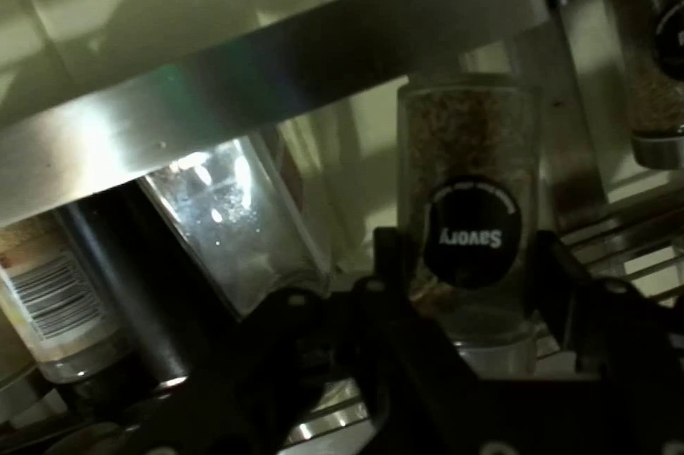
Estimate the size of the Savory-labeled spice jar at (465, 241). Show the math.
Actual size ≈ 7.6 cm
Edge pixels: (464, 348), (469, 73)
Apparent size = sqrt((469 - 464)^2 + (348 - 73)^2) = 275 px
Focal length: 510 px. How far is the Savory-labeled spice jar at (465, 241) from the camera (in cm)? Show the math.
Depth = focal length * actual size / apparent size = 510 * 7.6 / 275 = 14.1 cm
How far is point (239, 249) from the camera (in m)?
0.183
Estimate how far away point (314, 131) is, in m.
0.226
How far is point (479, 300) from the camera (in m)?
0.143
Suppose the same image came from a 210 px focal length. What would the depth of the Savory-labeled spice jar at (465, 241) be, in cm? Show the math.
Depth = focal length * actual size / apparent size = 210 * 7.6 / 275 = 5.8 cm
